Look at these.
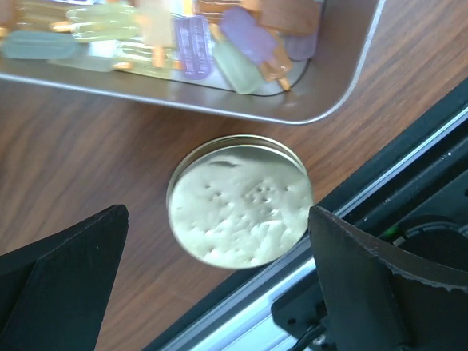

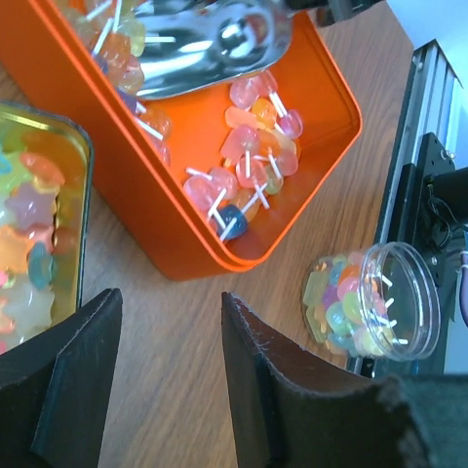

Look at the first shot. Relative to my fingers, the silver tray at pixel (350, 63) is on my right.
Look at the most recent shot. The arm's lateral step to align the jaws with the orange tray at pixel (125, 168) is 2.2 cm left.
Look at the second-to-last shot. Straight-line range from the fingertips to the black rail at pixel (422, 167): 12.9 cm.
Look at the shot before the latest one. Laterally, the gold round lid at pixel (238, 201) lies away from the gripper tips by 1.0 cm right.
